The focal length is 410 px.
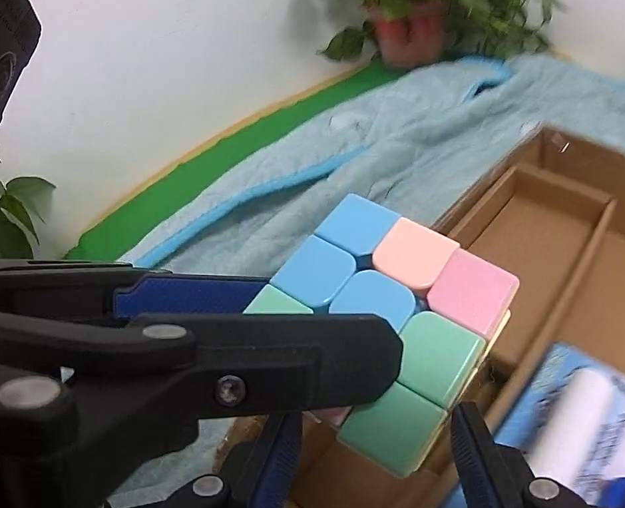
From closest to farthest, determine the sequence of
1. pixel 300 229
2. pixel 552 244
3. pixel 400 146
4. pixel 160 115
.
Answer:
pixel 552 244
pixel 300 229
pixel 400 146
pixel 160 115

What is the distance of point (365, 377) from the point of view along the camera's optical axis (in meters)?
0.090

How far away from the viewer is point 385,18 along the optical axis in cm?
64.3

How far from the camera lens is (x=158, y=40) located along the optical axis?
0.551 metres

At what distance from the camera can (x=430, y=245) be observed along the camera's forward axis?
115 millimetres

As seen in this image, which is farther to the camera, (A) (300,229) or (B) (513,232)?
(A) (300,229)

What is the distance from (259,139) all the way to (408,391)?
601 millimetres

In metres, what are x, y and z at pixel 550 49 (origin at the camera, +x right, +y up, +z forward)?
(0.441, 0.419, 0.630)

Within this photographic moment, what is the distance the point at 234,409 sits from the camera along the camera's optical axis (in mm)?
70

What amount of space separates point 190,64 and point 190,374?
2.173ft

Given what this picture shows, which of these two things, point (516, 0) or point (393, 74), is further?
point (393, 74)

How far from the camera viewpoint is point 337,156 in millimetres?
421

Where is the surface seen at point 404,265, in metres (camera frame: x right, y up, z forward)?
(0.026, -0.003, 0.114)

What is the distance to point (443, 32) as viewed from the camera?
26.49 inches

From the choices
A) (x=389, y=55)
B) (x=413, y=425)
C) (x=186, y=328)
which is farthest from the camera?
(x=389, y=55)

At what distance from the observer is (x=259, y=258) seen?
356 mm

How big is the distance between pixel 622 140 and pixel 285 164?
1.405 feet

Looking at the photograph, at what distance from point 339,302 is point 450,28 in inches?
29.96

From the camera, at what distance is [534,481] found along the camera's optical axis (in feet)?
0.210

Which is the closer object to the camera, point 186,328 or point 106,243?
point 186,328

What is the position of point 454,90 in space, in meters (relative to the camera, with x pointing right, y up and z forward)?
(0.181, 0.223, 0.493)

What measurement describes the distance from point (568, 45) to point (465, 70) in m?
0.295

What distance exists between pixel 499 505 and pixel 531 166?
275 millimetres
